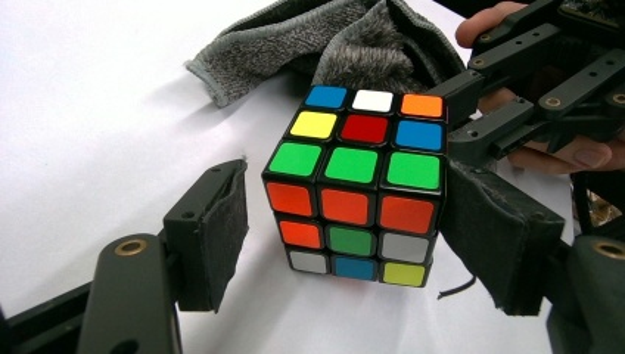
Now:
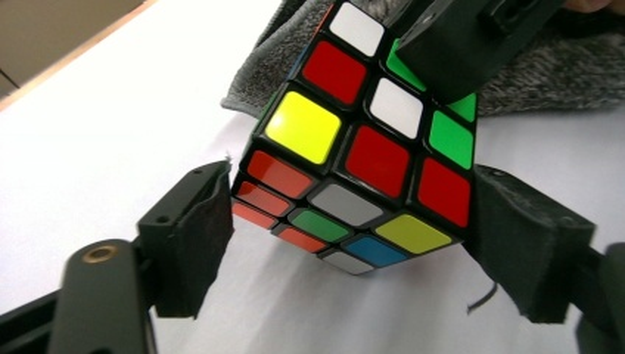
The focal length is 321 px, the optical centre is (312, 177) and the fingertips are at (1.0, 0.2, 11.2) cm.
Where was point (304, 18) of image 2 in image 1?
[292, 28]
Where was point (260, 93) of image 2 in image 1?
[222, 71]
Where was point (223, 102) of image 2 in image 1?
[188, 64]
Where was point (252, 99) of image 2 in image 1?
[215, 74]
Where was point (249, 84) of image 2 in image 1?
[217, 59]
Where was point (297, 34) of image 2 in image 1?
[280, 38]
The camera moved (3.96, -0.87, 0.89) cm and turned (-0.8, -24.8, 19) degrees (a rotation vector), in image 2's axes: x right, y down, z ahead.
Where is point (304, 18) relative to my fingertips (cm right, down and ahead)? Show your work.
Match in image 1: (292, 28)
Lens distortion: small
Without the rotation = (292, 28) rotated by (0.8, 24.8, -19) degrees = (382, 9)
Shift in x = 382 − 304 = 78 px
Pixels from centre = 382 − 312 = 70 px
Depth = (focal length × move right − pixels from centre × move ahead) / shift = (321 × 3.96 − 70 × 0.89) / 78 = (1271.16 − 62.3) / 78 = 1208.86 / 78 = 15.5 cm
Right of the camera = (x − centre x) × depth / focal length = (304 − 312) × 15.5 / 321 = -0.4 cm
Down from the camera = (y − centre y) × depth / focal length = (18 − 177) × 15.5 / 321 = -7.7 cm
Offset = (right, down, depth) − fingertips = (-0.4, -7.7, 15.5) − (1.0, 0.2, 11.2) = (-1.4, -7.9, 4.3) cm
Between the fingers? no
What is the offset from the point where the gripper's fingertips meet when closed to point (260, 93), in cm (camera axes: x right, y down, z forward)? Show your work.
Match in image 1: (222, 71)
Lens distortion: small
Without the rotation = (222, 71) rotated by (0.8, 24.8, -19) degrees = (332, 82)
Shift in x = 332 − 260 = 72 px
Pixels from centre = 332 − 312 = 20 px
Depth = (focal length × move right − pixels from centre × move ahead) / shift = (321 × 3.96 − 20 × 0.89) / 72 = (1271.16 − 17.8) / 72 = 1253.36 / 72 = 17.4 cm
Right of the camera = (x − centre x) × depth / focal length = (260 − 312) × 17.4 / 321 = -2.8 cm
Down from the camera = (y − centre y) × depth / focal length = (93 − 177) × 17.4 / 321 = -4.6 cm
Offset = (right, down, depth) − fingertips = (-2.8, -4.6, 17.4) − (1.0, 0.2, 11.2) = (-3.8, -4.8, 6.2) cm
Between the fingers? no
